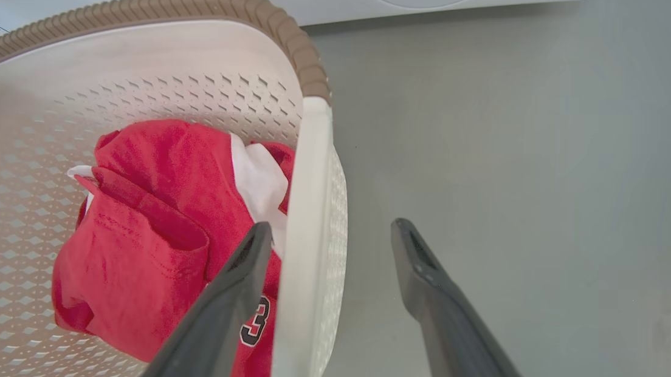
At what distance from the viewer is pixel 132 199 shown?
0.19 meters

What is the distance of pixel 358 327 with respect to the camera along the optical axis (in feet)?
0.76

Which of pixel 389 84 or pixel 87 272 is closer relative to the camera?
pixel 87 272

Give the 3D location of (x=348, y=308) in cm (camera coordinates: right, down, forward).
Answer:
(1.1, 9.8, 23.8)

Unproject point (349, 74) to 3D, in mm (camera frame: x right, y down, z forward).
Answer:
(13, -108, 289)

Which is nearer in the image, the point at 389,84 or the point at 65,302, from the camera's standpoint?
the point at 65,302

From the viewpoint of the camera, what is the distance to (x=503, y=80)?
252 millimetres

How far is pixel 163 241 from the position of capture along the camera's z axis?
0.18 metres

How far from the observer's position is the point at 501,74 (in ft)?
0.83

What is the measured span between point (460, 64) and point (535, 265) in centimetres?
17.5

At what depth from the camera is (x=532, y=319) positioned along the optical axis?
0.668ft

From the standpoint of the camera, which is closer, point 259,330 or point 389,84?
point 259,330

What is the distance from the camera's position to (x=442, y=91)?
265 mm

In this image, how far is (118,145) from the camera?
0.20 m

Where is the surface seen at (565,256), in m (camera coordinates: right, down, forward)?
(0.162, 0.048, 0.209)

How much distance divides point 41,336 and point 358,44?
35.8 cm

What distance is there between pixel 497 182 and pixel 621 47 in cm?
14.2

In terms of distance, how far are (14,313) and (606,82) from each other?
47.1cm

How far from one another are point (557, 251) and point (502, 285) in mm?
44

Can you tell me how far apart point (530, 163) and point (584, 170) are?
35 mm

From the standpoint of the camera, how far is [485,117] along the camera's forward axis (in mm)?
249
